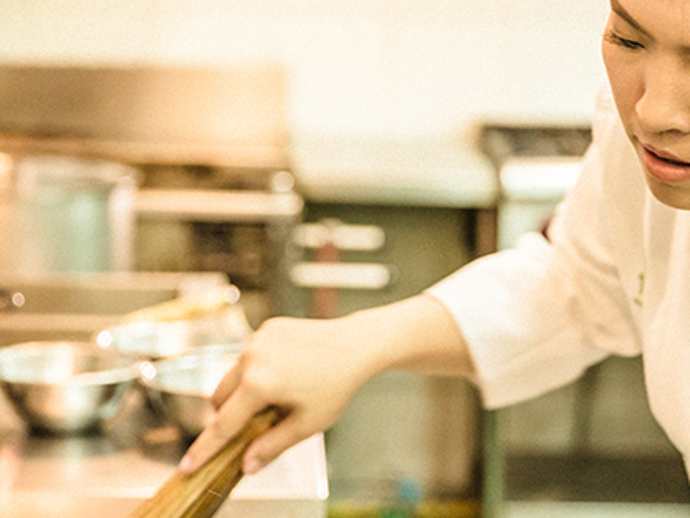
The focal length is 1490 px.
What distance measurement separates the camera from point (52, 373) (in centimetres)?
193

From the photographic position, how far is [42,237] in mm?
2686

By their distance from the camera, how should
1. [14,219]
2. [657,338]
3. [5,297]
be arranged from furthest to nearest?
[14,219]
[5,297]
[657,338]

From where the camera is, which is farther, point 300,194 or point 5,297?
point 300,194

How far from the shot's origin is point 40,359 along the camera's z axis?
1.95 m

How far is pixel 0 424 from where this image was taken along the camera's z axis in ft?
6.04

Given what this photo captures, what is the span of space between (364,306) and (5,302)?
176 cm

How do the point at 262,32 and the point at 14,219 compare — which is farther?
the point at 262,32

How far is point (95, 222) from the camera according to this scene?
2.75 meters

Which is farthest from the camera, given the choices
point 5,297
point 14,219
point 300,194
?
point 300,194

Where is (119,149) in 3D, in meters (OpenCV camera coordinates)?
(-0.52, -0.25, 3.46)

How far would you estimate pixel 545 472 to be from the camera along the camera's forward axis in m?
3.67

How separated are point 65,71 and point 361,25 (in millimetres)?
789

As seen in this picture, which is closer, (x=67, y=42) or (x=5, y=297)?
(x=5, y=297)

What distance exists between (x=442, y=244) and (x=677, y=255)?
2.30 meters

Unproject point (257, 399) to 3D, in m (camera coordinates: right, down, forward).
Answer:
(-0.07, 0.11, 1.18)

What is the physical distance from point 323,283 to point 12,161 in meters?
0.76

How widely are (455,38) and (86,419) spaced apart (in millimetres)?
2430

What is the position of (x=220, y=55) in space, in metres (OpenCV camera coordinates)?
(-0.33, -0.54, 3.97)

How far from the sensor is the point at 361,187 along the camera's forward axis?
3.47 m

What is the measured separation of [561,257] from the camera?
1.44 meters

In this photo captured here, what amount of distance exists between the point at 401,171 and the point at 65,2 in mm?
1066

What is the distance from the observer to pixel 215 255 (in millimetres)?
3066
